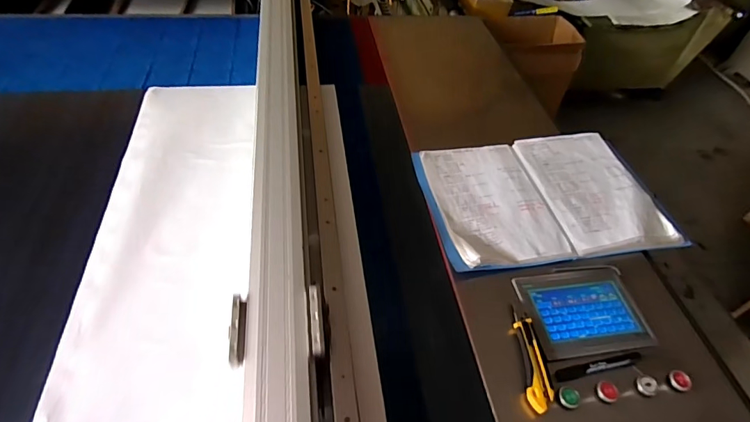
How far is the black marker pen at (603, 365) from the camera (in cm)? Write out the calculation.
Edges: (554, 377), (641, 355)
Real size across the line of sight ≈ 13.4 cm
Apparent size = √((641 - 554)² + (377 - 355)²) = 90 px
Focal length ≈ 420 px
Depth = focal length × real size / apparent size = 420 × 13.4 / 90 = 62.5 cm
